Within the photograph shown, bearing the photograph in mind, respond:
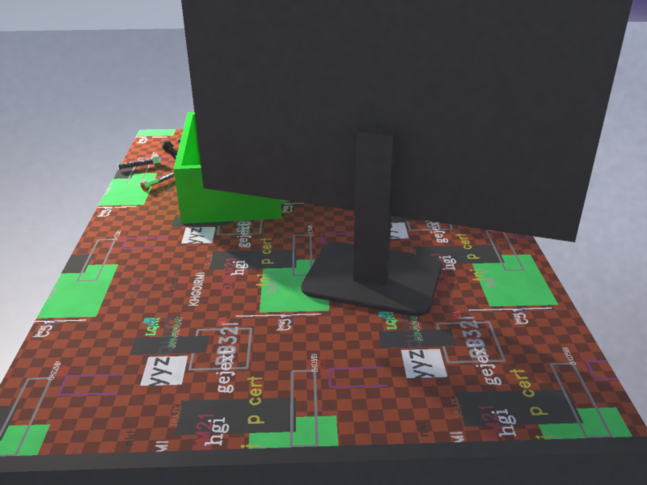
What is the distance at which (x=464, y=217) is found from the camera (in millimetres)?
996

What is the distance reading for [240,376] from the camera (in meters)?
0.911

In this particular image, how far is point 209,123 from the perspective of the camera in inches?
41.23

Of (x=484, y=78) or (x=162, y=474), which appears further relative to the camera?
(x=484, y=78)

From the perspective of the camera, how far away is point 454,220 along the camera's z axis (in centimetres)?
100.3

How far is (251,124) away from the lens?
40.37 inches

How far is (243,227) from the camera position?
49.73 inches

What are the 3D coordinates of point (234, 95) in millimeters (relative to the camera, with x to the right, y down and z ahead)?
(-141, -231, 1008)

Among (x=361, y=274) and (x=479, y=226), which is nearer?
(x=479, y=226)

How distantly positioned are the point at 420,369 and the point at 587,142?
39.2 cm

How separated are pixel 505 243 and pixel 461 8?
50.6cm

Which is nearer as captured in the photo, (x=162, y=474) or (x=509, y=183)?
(x=162, y=474)

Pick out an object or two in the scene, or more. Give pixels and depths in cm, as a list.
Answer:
- monitor (404, 120): 94.3 cm
- bolt (141, 162): 148.7 cm

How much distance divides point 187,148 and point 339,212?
34.2 cm

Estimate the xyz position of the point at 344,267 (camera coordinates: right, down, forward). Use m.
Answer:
(0.038, 0.043, 1.126)

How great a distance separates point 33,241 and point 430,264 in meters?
2.104

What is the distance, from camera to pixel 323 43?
3.020 ft

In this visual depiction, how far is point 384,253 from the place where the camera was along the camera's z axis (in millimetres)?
1043
